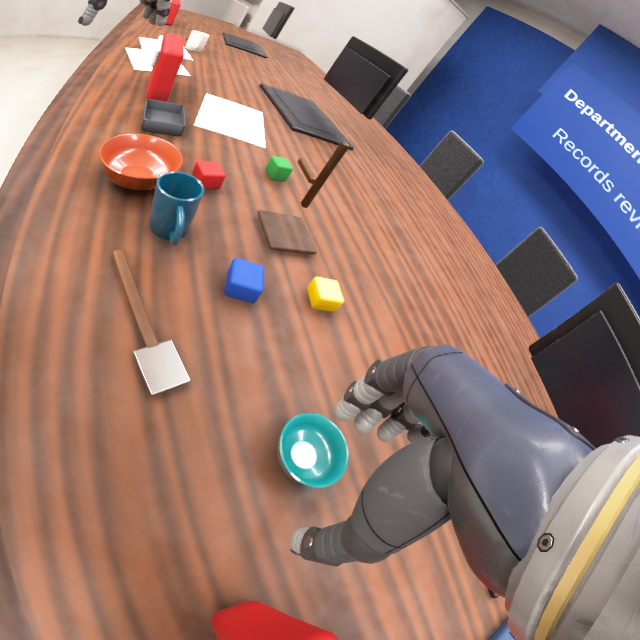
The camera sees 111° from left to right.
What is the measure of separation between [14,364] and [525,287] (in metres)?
2.35

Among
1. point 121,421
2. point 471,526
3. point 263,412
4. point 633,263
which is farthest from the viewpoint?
point 633,263

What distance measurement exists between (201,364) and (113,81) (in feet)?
2.92

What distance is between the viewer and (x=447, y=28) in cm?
245.0

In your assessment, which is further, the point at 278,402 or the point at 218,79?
the point at 218,79

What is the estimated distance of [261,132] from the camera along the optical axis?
0.82 meters

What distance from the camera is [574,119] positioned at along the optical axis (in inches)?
81.24

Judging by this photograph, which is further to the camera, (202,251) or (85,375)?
(202,251)

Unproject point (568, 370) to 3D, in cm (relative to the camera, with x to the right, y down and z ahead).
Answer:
(47.9, 9.7, 50.8)

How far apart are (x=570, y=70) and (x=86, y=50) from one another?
510.3cm

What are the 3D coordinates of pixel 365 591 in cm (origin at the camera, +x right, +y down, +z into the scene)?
(5.6, 33.2, 30.6)

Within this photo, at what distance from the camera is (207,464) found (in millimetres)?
317

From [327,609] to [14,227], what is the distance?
638 millimetres

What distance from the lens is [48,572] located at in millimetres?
163

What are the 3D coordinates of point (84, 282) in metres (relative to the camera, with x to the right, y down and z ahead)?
(-0.300, -0.048, 0.346)

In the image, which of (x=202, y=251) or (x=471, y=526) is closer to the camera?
(x=471, y=526)

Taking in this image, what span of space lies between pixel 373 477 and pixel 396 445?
1.319 ft

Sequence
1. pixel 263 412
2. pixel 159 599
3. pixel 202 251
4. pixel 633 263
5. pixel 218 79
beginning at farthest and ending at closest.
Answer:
1. pixel 633 263
2. pixel 218 79
3. pixel 202 251
4. pixel 263 412
5. pixel 159 599

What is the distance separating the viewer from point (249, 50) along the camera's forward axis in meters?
1.47

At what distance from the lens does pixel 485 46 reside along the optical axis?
9.622 feet

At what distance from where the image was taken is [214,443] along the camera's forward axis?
33.5cm

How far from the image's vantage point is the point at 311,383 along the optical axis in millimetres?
451

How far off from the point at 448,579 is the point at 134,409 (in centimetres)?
49.2
